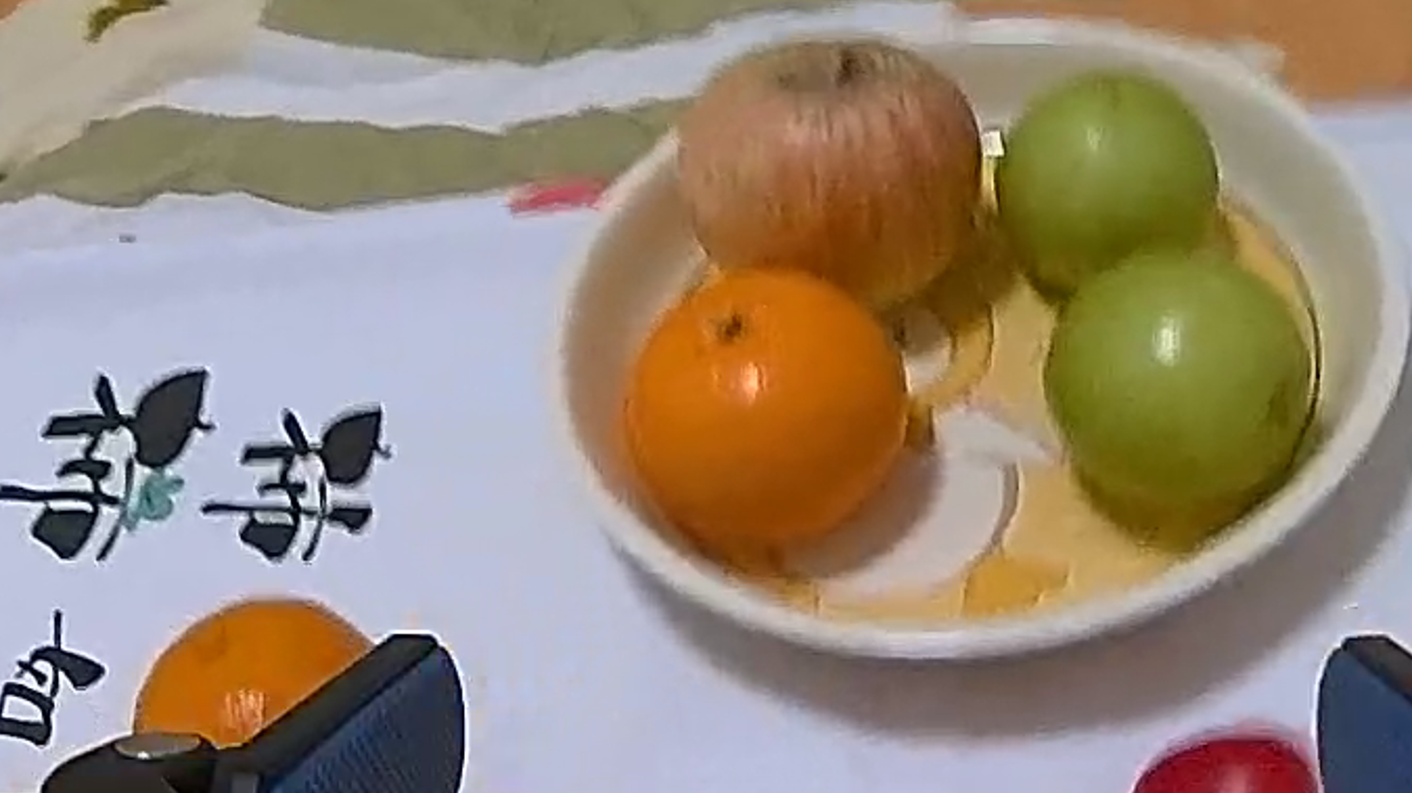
Operator: On which side should I place a label so it stays clear of the apple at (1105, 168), left or right?
A: right
B: left
Robot: B
Operator: For the quickest grab of the apple, should the gripper parked at the right or left edge of the picture be used?
A: right
B: left
Robot: A
